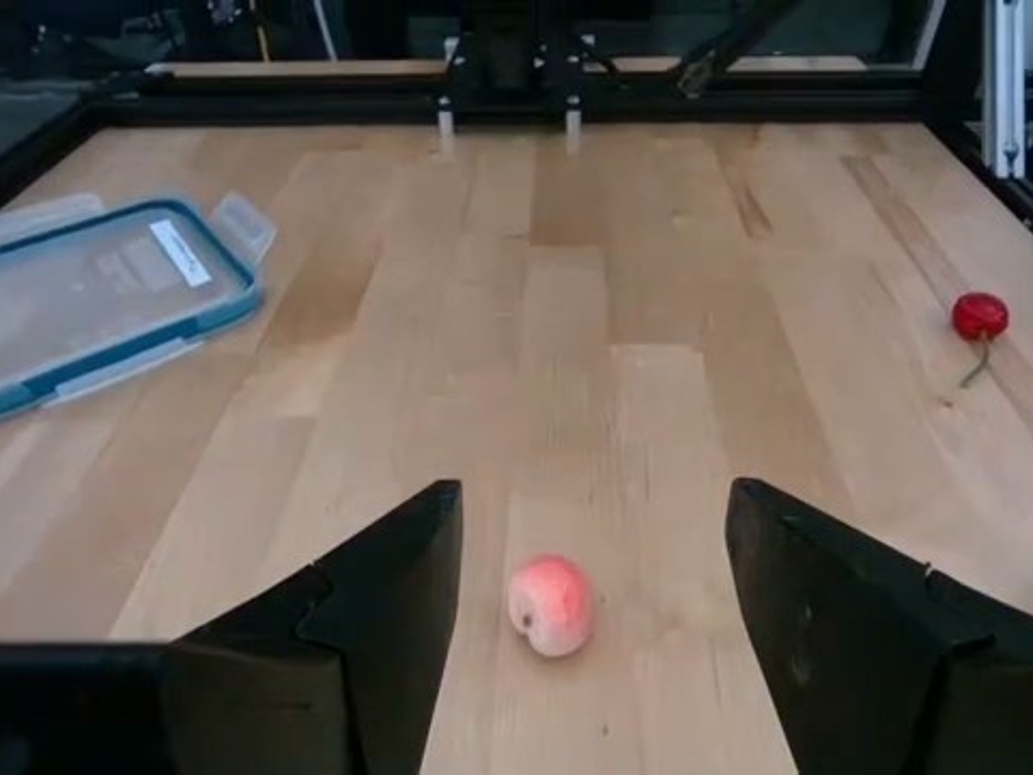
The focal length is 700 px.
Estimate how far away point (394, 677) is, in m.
0.067
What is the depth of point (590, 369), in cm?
35.2
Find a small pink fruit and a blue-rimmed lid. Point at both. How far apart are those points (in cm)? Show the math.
Small pink fruit: at (552, 584), depth ≈ 23.1 cm
Blue-rimmed lid: at (39, 315), depth ≈ 38.5 cm
Gap across the image ≈ 30.2 cm
Depth gap = 38.5 - 23.1 = 15.4 cm
Total distance = √(gap across the image² + depth gap²) = √(30.2² + 15.4²) = 33.9 cm
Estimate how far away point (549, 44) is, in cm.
61.8
